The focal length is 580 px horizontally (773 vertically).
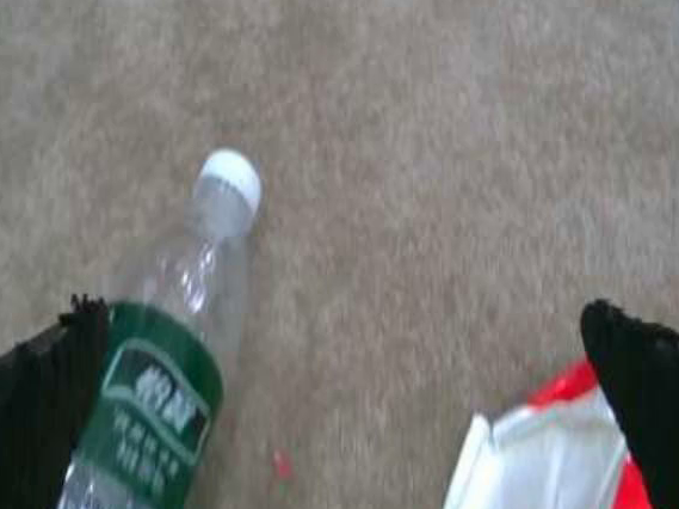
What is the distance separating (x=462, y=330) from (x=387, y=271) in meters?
0.044

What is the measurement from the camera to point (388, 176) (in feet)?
1.099

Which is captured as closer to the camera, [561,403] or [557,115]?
[561,403]

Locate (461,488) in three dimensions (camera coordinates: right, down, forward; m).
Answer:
(0.052, 0.076, 0.248)

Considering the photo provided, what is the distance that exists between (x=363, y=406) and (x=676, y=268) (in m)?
0.183

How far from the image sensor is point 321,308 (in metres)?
0.290

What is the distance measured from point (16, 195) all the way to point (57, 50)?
90 millimetres

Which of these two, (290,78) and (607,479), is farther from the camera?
(290,78)

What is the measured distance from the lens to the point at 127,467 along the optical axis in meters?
0.182

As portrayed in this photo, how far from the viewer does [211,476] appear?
24.5cm

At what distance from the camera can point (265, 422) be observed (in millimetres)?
259

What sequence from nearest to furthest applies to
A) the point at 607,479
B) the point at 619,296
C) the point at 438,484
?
the point at 607,479 < the point at 438,484 < the point at 619,296

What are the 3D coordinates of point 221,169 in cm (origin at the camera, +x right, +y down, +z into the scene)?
(-5.7, -3.0, 27.7)

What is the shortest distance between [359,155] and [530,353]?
125 mm

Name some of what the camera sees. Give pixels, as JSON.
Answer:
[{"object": "clear plastic bottle", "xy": [144, 430]}]

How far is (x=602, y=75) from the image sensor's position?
0.390 m

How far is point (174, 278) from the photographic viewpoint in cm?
22.3

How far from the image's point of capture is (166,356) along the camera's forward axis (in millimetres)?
205
